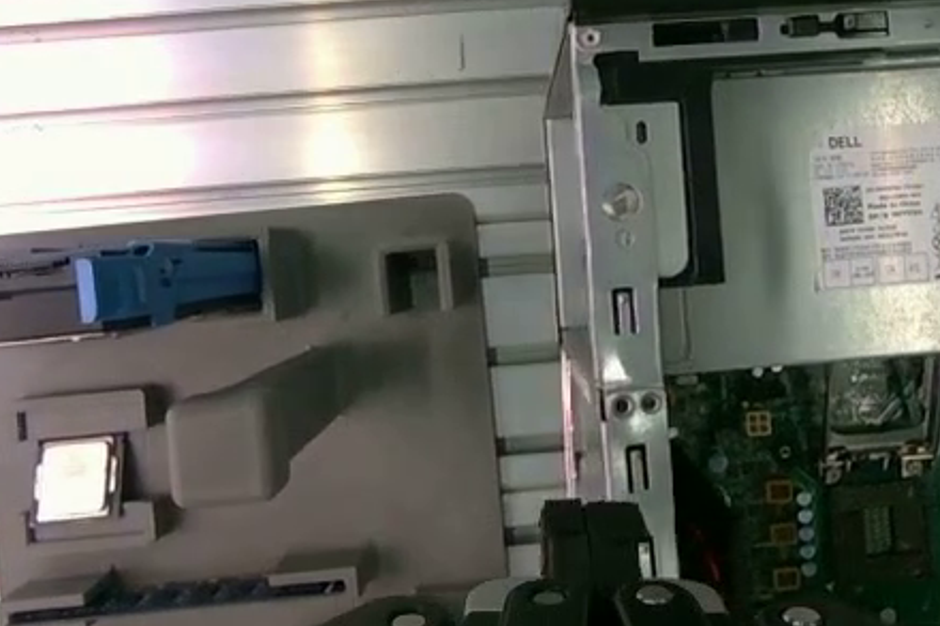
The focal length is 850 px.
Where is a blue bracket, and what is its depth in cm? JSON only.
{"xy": [144, 280], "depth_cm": 22.8}
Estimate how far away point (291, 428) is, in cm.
25.9
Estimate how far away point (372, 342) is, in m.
0.368
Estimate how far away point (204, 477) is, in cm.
22.8
